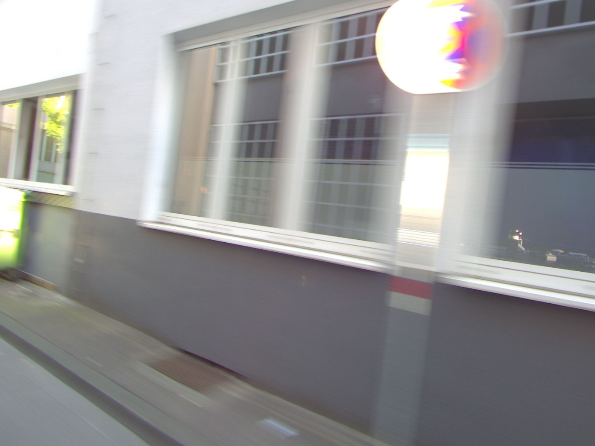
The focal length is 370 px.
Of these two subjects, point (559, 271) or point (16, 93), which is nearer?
point (559, 271)

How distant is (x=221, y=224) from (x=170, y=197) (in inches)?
37.6

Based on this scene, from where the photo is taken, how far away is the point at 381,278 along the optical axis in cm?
255

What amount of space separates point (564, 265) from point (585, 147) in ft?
2.18

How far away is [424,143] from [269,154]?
5439 mm

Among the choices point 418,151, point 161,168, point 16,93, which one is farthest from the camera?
point 16,93

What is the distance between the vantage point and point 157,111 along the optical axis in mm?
4168

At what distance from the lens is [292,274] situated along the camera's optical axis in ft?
9.75

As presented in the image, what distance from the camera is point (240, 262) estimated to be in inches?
130

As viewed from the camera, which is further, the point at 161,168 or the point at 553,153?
the point at 161,168

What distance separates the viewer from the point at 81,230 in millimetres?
4930

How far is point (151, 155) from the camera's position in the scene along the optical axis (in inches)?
164

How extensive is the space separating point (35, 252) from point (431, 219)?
5817 mm

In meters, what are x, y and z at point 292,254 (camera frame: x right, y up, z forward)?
(-0.04, -0.24, 2.96)

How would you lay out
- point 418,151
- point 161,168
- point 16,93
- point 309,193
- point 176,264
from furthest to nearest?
point 16,93 → point 161,168 → point 176,264 → point 309,193 → point 418,151

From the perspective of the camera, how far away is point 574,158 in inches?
82.1

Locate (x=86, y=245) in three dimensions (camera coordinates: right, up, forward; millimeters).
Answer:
(-2685, -274, 4804)

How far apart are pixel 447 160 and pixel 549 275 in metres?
0.91

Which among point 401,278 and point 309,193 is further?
point 309,193

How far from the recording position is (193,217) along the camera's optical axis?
4.00 metres

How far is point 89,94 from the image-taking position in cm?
504

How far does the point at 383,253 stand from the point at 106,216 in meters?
3.51

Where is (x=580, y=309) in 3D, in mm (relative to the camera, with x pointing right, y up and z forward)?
(1498, -441, 1863)
